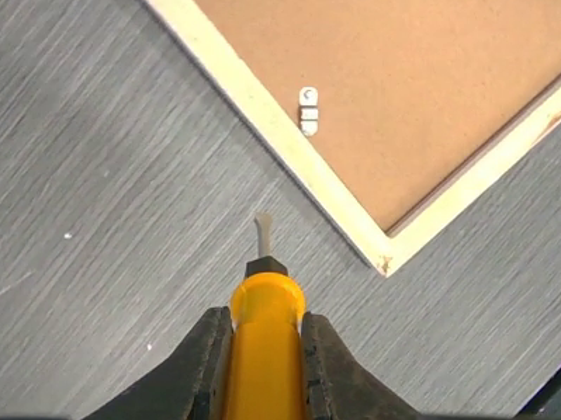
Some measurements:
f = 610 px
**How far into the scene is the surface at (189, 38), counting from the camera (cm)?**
27.6 centimetres

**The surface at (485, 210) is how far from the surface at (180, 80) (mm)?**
184 millimetres

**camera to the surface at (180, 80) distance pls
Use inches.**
11.6 inches

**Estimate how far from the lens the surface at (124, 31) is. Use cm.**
28.5 centimetres

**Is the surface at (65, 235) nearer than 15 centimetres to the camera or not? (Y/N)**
N

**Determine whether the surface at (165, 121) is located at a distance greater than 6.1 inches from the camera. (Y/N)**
Y

